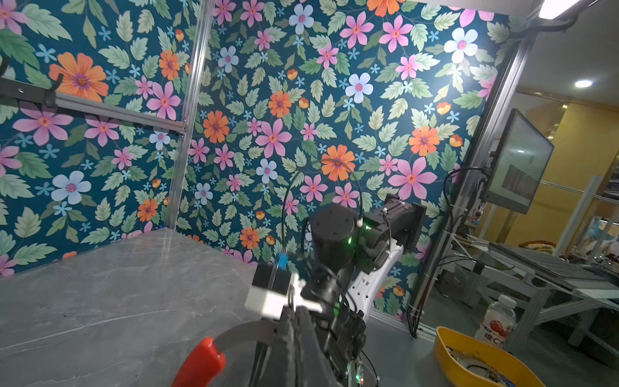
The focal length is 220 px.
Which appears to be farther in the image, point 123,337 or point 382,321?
point 382,321

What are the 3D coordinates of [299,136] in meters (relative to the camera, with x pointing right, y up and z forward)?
(0.008, 0.203, 0.790)

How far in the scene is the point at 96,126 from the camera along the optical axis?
0.607m

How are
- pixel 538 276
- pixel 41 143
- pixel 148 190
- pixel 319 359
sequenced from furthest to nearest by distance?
pixel 148 190 > pixel 41 143 > pixel 538 276 > pixel 319 359

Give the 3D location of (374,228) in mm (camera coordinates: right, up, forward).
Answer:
(131, -53, 367)

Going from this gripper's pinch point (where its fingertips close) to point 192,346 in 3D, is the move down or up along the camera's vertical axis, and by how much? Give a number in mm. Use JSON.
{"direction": "down", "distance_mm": 253}

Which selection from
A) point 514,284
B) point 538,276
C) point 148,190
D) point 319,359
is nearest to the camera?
point 319,359

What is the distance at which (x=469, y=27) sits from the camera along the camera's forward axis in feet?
2.047

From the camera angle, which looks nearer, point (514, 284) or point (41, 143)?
point (41, 143)

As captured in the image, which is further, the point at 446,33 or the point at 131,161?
the point at 131,161

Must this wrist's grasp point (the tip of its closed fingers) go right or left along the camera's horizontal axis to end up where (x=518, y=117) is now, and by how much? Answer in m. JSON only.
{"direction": "right", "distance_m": 0.519}

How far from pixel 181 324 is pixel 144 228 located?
1.647ft

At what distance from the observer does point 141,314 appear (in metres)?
0.502

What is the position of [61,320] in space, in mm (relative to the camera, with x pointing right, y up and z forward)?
(-477, -236, 437)

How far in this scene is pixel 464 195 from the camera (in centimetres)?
65.3

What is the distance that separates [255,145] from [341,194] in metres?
0.369

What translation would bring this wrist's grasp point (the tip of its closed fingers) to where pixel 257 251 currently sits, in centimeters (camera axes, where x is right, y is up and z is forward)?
(-16.1, -16.1, 79.3)

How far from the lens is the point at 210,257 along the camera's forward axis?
2.603 feet

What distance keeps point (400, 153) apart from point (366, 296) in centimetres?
45.1

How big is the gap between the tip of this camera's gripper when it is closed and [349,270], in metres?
0.247

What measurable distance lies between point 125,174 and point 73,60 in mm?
318

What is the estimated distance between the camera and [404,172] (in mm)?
714

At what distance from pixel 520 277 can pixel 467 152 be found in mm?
354

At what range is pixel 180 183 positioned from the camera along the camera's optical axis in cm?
92.8

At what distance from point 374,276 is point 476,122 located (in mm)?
551

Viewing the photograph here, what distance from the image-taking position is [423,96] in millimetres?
675

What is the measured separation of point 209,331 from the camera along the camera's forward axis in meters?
0.512
